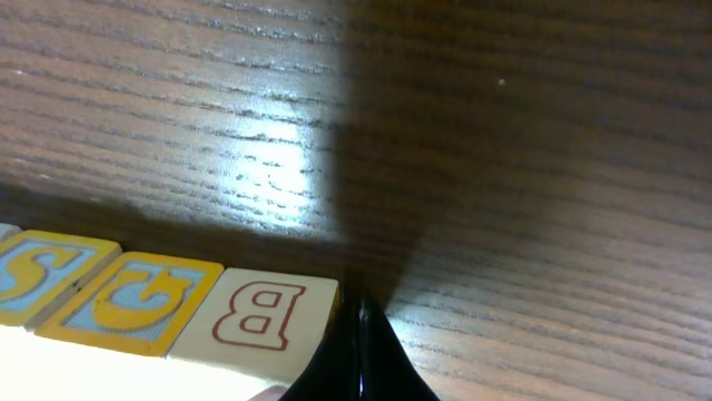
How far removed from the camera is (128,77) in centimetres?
7.5

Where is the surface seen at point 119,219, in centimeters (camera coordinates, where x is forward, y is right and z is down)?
(9.4, -6.1, 0.6)

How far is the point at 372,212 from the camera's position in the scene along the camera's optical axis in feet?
0.267

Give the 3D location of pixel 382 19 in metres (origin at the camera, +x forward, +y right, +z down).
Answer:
(0.062, 0.005, -0.031)

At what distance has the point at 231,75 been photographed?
71mm

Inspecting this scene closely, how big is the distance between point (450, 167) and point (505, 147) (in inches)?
0.44

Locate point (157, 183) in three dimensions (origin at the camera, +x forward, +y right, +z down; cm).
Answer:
(8.6, -4.7, -0.4)

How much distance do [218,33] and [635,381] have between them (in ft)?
0.425

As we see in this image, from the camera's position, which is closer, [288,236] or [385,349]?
[385,349]

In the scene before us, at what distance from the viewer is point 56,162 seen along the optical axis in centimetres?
8.8

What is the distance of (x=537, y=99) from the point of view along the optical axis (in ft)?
0.212

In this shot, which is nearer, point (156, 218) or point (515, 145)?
point (515, 145)

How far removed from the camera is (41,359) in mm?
87

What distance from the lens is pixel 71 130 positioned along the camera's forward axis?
0.083m

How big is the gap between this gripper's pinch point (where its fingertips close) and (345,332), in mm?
22

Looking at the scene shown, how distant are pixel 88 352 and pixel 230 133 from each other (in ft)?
0.196

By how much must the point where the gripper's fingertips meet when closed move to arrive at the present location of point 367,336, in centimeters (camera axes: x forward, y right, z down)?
(-2.1, 0.3, -0.7)

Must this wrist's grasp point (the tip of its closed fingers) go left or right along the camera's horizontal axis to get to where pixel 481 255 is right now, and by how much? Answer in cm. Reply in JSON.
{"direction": "right", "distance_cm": 2.9}

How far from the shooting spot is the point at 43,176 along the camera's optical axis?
0.091 m

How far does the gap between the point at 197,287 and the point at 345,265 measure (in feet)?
0.125

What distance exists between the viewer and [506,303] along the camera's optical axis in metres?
0.088

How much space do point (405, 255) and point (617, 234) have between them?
4.5 centimetres

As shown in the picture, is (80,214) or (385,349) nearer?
(385,349)

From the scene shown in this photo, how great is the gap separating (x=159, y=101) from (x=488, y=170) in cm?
7.0
